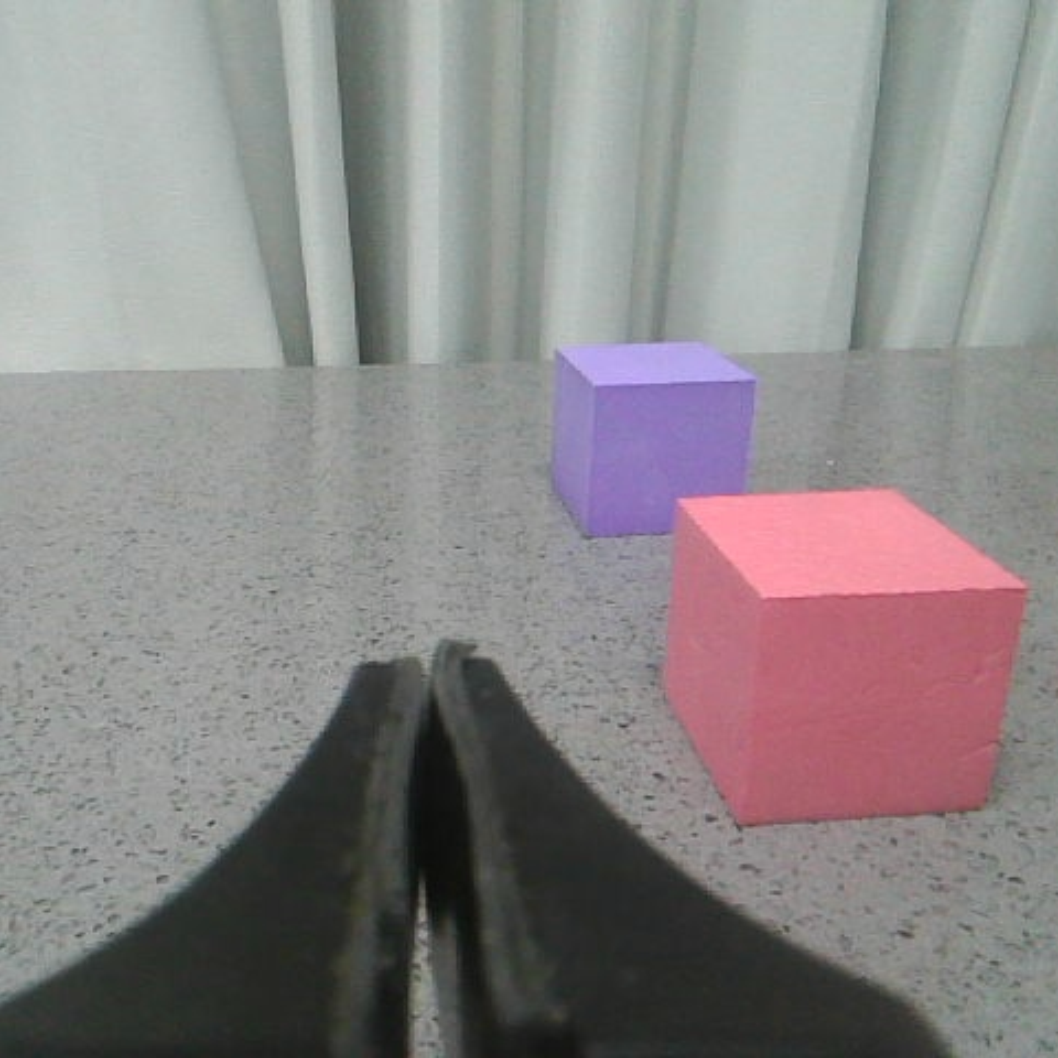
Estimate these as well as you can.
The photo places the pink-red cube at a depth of two hundred thirty-eight millimetres.
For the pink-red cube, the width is eighty-six millimetres.
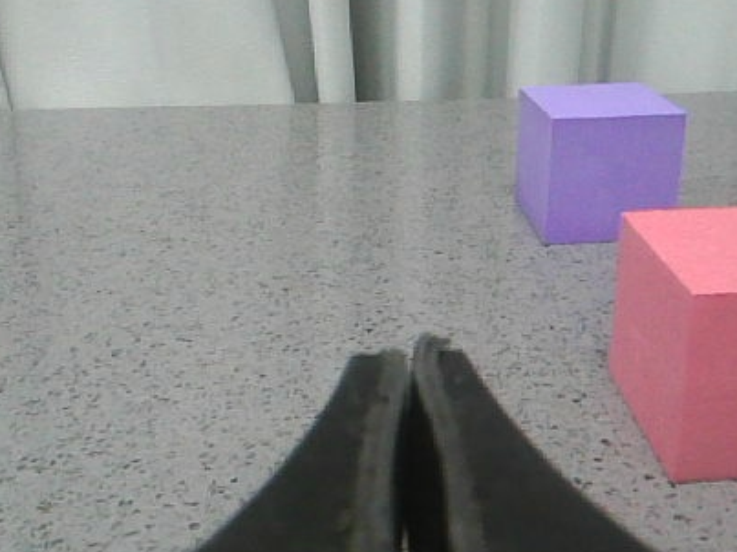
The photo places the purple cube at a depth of three hundred ninety-three millimetres.
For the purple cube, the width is eighty-one millimetres.
